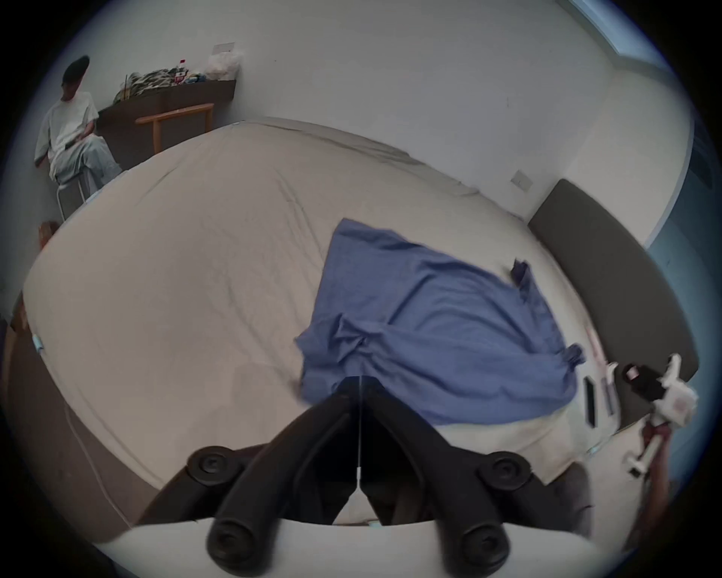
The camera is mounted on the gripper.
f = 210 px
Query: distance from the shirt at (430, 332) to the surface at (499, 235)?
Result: Roughly 71.3 cm
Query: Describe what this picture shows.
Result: A fisheye view over a black gripper shows a rumpled blue cloth on a large pale-covered surface, with a person sitting in the far left corner and another gripper-like device at the right.
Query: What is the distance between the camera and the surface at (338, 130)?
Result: Roughly 102.3 cm
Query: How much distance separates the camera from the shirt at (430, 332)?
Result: Roughly 29.3 cm
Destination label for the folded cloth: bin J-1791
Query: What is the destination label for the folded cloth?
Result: Bin J-1791
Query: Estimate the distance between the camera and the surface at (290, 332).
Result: Roughly 23.4 cm
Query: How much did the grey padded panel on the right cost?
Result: Can't tell from the photo.
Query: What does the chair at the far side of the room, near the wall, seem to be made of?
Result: It seems to be made of wood.
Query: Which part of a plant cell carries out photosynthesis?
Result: The chloroplast
